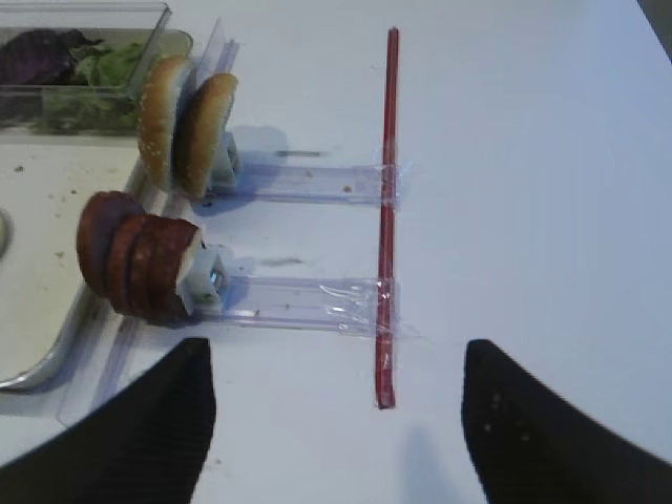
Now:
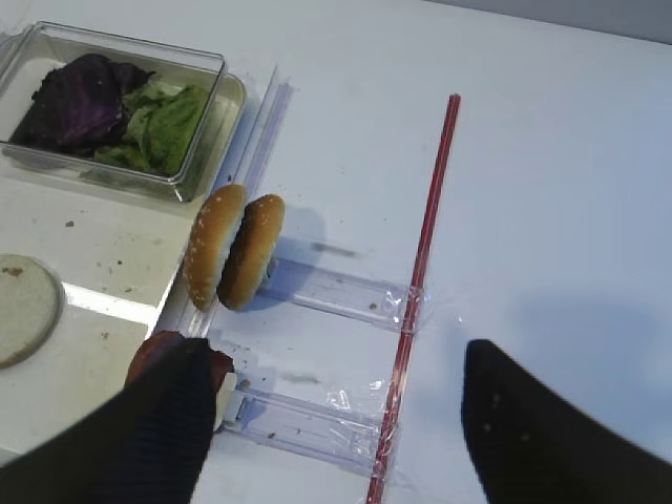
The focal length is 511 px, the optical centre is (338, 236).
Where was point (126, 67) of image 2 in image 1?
[72, 34]
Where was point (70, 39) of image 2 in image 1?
[18, 24]
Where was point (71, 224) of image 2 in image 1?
[21, 169]
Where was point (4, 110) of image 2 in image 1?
out of view
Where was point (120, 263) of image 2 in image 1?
[74, 192]
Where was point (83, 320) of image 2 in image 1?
[35, 246]
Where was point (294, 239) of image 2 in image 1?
[257, 151]
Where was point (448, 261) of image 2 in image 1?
[416, 145]
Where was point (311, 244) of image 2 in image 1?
[274, 152]
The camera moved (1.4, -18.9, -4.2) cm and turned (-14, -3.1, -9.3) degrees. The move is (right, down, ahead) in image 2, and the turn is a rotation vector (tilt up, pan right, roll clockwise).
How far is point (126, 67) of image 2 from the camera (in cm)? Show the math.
Match in image 1: (72, 34)
Lens distortion: small
Corrected for the turn = (72, 34) rotated by (14, 3.1, 9.3) degrees = (120, -167)
Parallax in y = -167 - 67 = -234 px
Pixels from centre = -167 - 236 = -403 px
Depth = (focal length * move down - pixels from centre * move ahead) / parallax = (511 * (-18.9) - (-403) * (-4.2)) / (-234) = (-9657.9 - 1692.6) / (-234) = -11350.5 / (-234) = 48.5 cm
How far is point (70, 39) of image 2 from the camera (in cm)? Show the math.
Match in image 1: (18, 24)
Lens distortion: small
Corrected for the turn = (18, 24) rotated by (14, 3.1, 9.3) degrees = (62, -188)
Parallax in y = -188 - 39 = -227 px
Pixels from centre = -188 - 236 = -424 px
Depth = (focal length * move down - pixels from centre * move ahead) / parallax = (511 * (-18.9) - (-424) * (-4.2)) / (-227) = (-9657.9 - 1780.8) / (-227) = -11438.7 / (-227) = 50.4 cm
